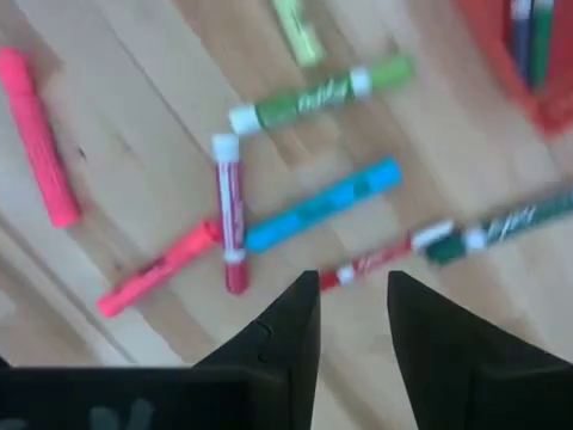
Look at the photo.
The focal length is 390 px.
> Put a dot at the midpoint of the red marker @ [197, 243] and the pink-labelled marker @ [11, 65]: is the red marker @ [197, 243] to the dot's right or left?
right
> If the pink-labelled marker @ [11, 65] were in the middle of the frame, which direction, left or right, would the camera turn to put the red marker @ [197, 243] there instead?
right
